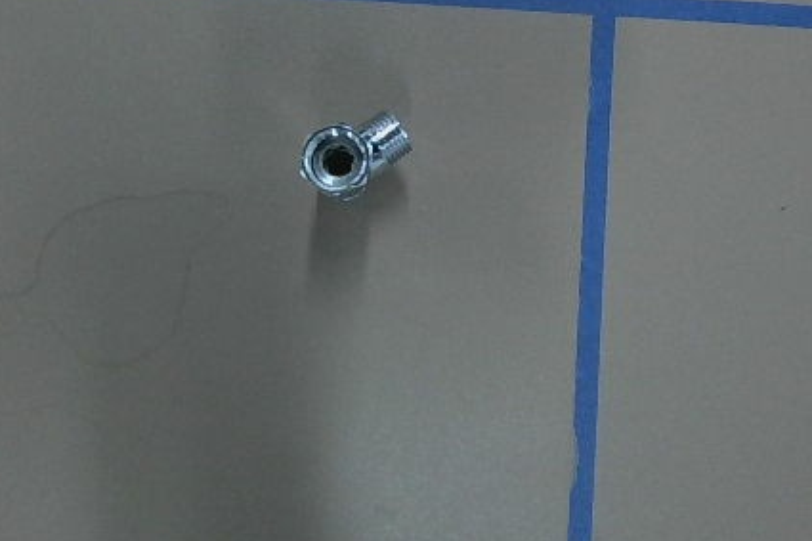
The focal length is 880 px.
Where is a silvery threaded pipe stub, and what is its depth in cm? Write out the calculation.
Pixel: (341, 157)
Edges: (331, 125), (373, 175)
Span in the image = sqrt((373 - 331)^2 + (175 - 125)^2) = 65 px
Real span ≈ 2.3 cm
Depth = focal length * real span / span in the image = 880 * 2.3 / 65 = 31.1 cm
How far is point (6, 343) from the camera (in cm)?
35.7
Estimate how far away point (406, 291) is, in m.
0.367
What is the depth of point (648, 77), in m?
0.377
